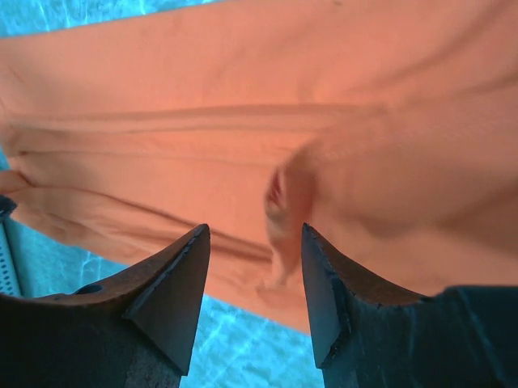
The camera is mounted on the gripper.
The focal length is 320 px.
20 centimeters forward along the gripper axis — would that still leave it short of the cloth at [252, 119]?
No.
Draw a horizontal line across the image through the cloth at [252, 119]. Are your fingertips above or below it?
Below.
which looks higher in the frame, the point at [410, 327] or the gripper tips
The gripper tips.
